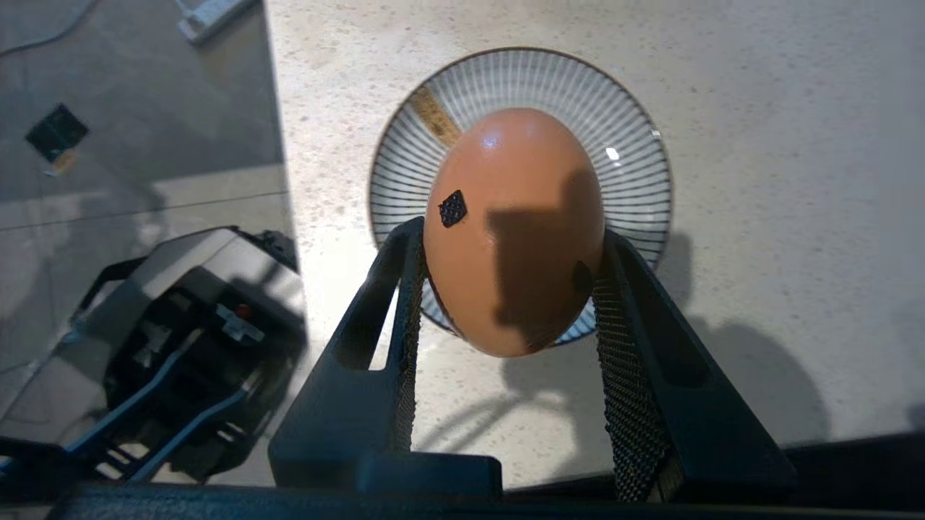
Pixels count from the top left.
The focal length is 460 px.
**Question:** Camera distance of the egg? Reply in plain English.
**Answer:** 9.5 centimeters, roughly.

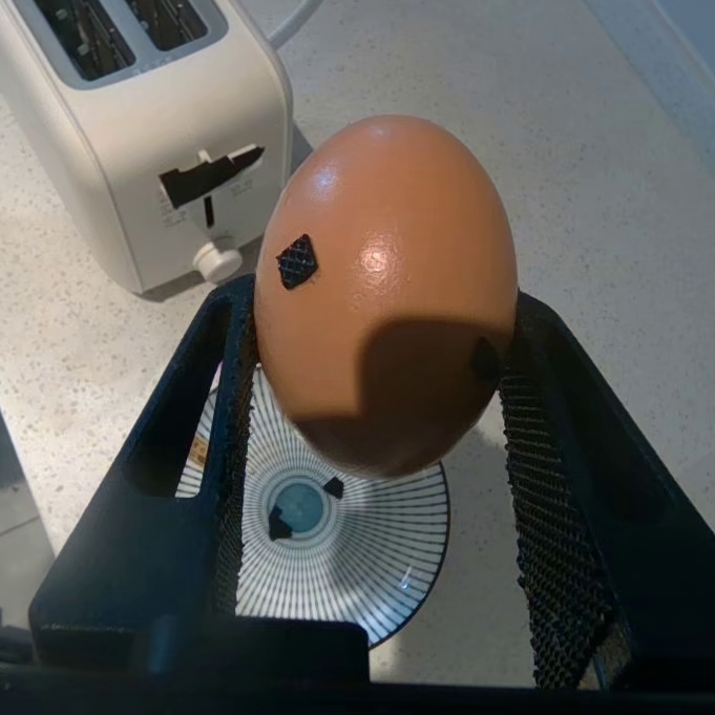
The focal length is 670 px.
**Question:** Camera distance of the striped plate? Reply in plain English.
**Answer:** 42.0 centimeters, roughly.

